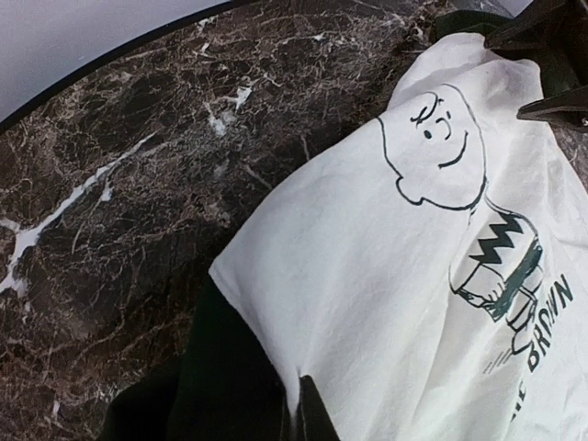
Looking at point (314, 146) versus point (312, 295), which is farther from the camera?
point (314, 146)

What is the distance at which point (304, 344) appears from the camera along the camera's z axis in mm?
97

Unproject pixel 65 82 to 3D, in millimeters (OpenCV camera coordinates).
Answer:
(-160, -101, 174)

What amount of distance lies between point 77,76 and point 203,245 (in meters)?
0.161

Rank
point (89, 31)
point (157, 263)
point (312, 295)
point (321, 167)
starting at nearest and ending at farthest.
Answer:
point (312, 295), point (321, 167), point (157, 263), point (89, 31)

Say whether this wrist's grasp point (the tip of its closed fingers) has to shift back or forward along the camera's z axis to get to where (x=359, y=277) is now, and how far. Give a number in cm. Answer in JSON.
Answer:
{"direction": "forward", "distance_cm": 2.2}

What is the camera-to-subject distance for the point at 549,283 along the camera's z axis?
0.559 ft

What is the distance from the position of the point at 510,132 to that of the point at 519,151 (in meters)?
0.015

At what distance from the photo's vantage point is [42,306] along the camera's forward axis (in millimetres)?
129

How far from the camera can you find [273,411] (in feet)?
0.231

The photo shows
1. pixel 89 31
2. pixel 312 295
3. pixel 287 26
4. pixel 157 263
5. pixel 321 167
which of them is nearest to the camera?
pixel 312 295

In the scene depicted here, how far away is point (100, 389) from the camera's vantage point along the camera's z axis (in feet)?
0.406

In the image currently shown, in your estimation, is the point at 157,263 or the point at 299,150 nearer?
the point at 157,263

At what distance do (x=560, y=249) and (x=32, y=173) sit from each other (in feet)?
1.251

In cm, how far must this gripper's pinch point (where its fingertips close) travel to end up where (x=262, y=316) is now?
2.7

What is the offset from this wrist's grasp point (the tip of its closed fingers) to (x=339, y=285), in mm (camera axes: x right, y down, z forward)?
(17, -31, 18)

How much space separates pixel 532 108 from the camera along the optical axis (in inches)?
6.29

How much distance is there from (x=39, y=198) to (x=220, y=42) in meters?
0.165

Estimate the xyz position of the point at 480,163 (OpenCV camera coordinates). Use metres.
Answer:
(0.115, -0.034, 0.161)

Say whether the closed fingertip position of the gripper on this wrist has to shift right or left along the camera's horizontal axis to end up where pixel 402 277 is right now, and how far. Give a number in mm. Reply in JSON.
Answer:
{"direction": "right", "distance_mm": 44}

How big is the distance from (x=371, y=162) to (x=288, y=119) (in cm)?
8.0

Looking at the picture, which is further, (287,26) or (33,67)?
(287,26)

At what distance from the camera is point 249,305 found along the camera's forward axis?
9.6cm

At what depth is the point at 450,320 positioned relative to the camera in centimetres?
13.8

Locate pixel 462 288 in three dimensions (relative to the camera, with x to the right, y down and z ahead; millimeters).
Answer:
(92, 35, 145)

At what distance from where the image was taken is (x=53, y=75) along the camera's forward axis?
174 millimetres
